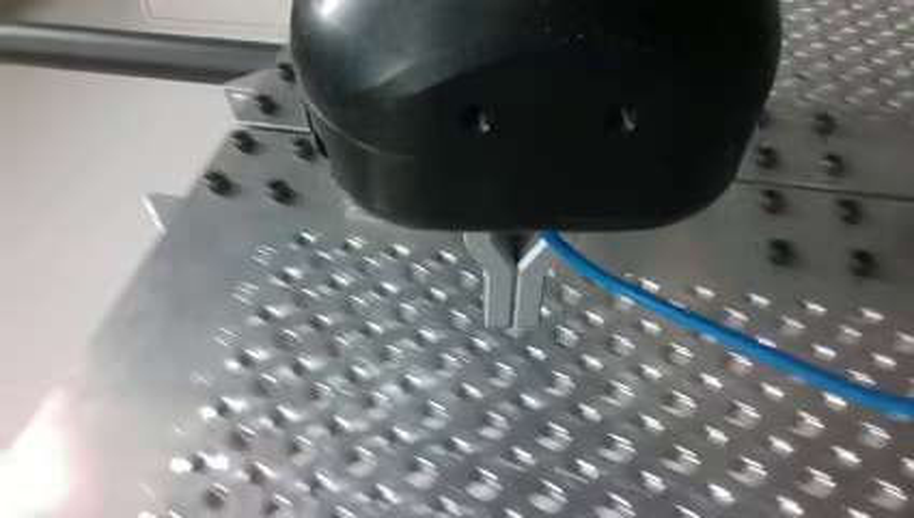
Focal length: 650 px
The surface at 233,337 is 0 mm above the table.
